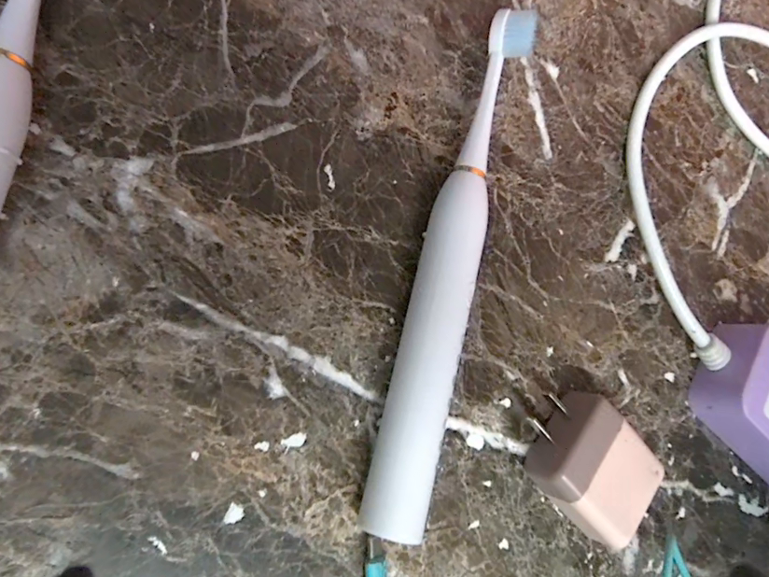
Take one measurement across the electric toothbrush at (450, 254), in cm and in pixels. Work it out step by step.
Physical size ≈ 20.8 cm
Edges: (387, 539), (506, 9)
Size in pixels = √((506 - 387)² + (539 - 9)²) = 543 px
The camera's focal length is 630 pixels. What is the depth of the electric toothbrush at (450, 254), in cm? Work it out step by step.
Depth = focal length · physical size / size in pixels = 630 · 20.8 / 543 = 24.1 cm
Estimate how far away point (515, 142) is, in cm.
29.1
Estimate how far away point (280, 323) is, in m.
0.24
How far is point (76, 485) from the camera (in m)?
0.20
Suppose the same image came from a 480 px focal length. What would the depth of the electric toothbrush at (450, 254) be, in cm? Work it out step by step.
Depth = focal length · physical size / size in pixels = 480 · 20.8 / 543 = 18.4 cm
